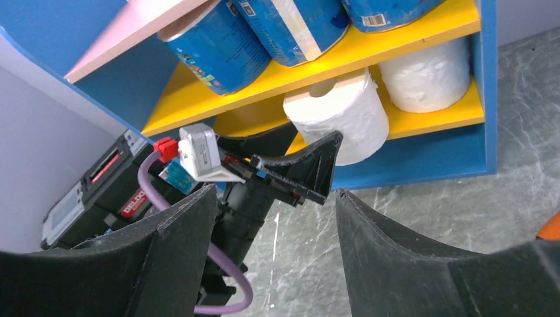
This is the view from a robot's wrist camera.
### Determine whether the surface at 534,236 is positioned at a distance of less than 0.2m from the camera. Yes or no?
No.

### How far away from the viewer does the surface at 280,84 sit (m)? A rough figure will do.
Around 0.35m.

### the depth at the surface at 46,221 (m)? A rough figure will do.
Around 0.66m.

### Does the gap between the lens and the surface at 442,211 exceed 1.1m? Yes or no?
No.

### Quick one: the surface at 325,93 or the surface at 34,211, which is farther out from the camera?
The surface at 34,211.

